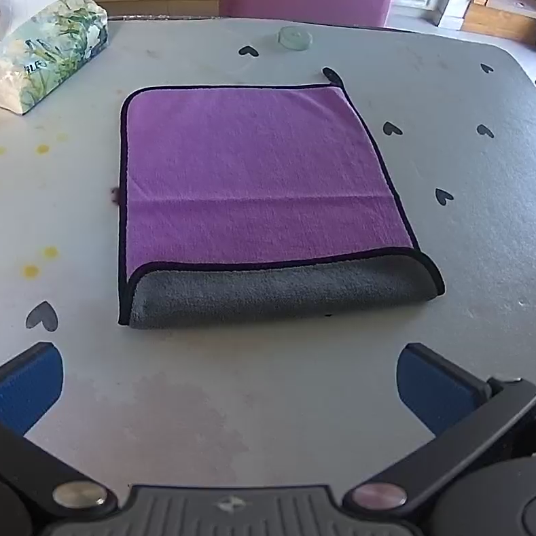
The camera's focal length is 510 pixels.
Claim one: the tissue box near (13, 72) is longer than the purple towel near (259, 201). Claim two: the tissue box near (13, 72) is shorter than the purple towel near (259, 201). Which one can be accepted, claim two or claim one?
[A] claim one
[B] claim two
Answer: B
If you had to point to where the grey underside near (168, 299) isn't, would you point left or right of centre?
[A] left
[B] right
Answer: B
